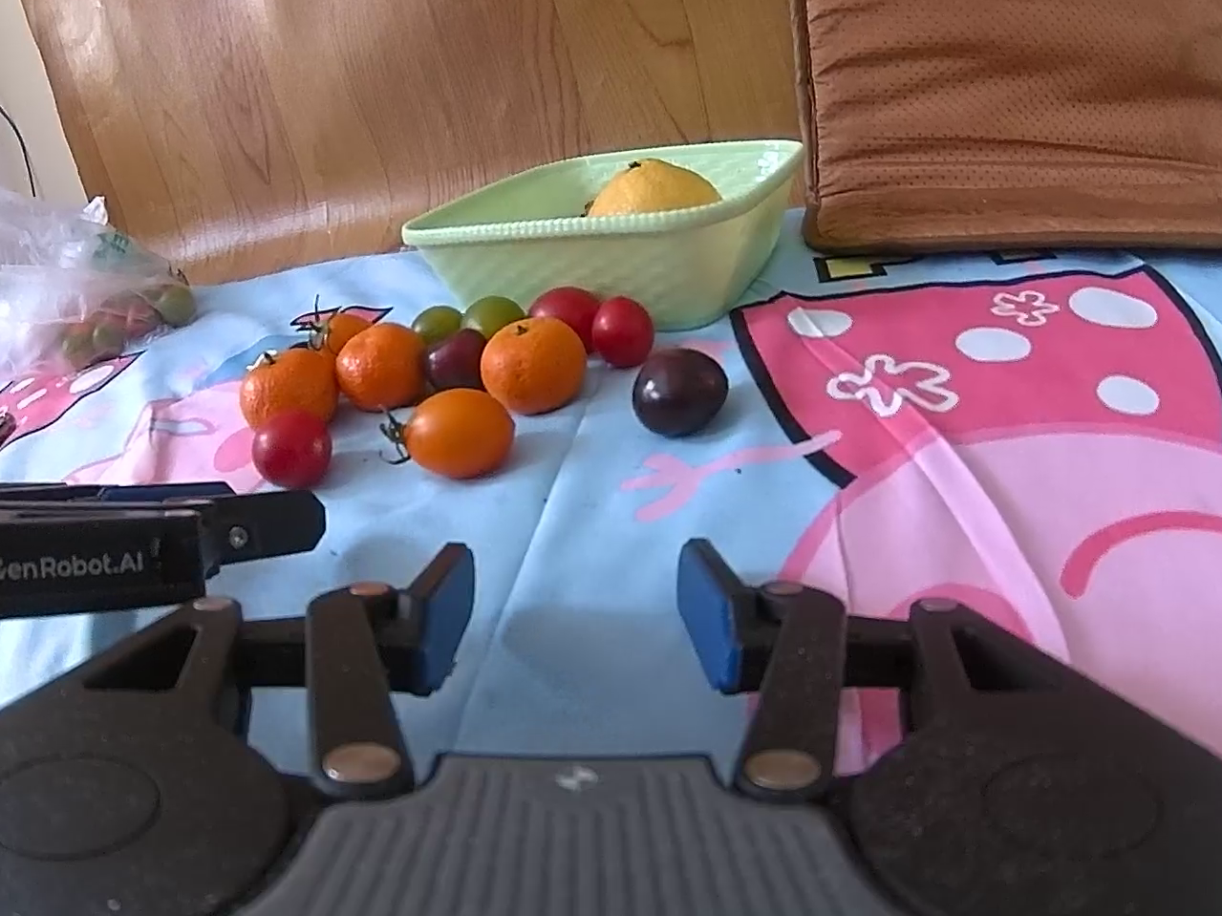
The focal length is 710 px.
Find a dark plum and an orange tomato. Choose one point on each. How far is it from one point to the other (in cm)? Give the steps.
Dark plum: at (680, 393), depth: about 21.9 cm
Orange tomato: at (458, 433), depth: about 22.3 cm
Offset in the image plane: about 7.1 cm
Depth offset = 22.3 - 21.9 = 0.4 cm
Straight-line distance = sqrt(offset in the image plane^2 + depth offset^2) = sqrt(7.1^2 + 0.4^2) = 7.1 cm
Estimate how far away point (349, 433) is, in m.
0.278
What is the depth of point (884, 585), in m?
0.152
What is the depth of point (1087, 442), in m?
0.170
